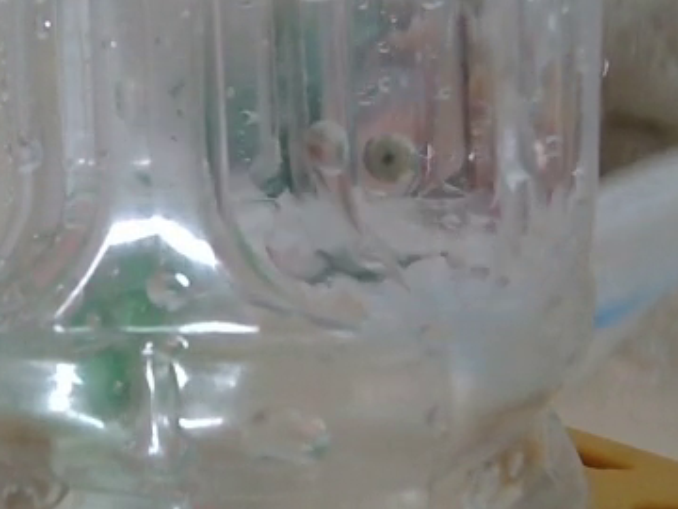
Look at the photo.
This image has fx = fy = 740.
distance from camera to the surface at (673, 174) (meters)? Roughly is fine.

About 0.19 meters.

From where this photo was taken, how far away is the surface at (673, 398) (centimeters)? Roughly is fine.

Maybe 45 centimeters.

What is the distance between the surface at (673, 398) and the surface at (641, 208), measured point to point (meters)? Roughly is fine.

They're about 0.30 meters apart.

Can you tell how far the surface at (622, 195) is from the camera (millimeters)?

About 192 millimeters.

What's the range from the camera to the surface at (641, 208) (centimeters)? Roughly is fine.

Its depth is about 19 centimeters.

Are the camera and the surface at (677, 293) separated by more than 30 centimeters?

yes

